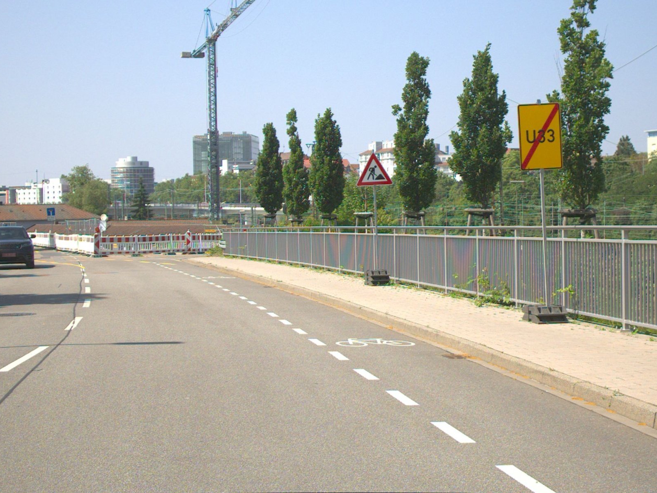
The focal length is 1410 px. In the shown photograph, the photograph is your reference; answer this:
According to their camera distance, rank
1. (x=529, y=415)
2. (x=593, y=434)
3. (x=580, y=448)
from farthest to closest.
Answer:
(x=529, y=415)
(x=593, y=434)
(x=580, y=448)

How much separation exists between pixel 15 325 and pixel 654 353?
34.4 ft

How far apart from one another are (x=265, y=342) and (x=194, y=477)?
9.66 meters

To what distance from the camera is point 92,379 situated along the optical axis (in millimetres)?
13702

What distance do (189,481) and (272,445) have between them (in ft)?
4.73

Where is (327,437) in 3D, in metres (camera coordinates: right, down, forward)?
(-0.01, 1.36, 10.06)

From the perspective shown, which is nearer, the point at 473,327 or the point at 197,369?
the point at 197,369

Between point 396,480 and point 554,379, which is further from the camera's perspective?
point 554,379

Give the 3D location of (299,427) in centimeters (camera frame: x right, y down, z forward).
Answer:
(-22, 134, 1051)

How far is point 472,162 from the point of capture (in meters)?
30.8

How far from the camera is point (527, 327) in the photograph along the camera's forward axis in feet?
61.3

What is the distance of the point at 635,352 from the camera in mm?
14935

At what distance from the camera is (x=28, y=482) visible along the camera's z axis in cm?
835

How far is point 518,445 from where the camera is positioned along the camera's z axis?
382 inches

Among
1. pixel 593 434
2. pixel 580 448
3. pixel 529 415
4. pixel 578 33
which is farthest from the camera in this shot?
pixel 578 33

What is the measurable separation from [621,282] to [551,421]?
771cm

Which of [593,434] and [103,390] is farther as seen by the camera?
[103,390]

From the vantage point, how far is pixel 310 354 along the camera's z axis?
16.4 m

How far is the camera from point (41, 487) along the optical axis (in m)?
8.13

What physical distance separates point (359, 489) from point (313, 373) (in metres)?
6.27

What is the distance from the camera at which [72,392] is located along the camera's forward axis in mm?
12738

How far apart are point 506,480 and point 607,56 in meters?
16.0

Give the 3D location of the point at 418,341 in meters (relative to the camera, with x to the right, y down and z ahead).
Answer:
(1.17, 1.22, 18.22)
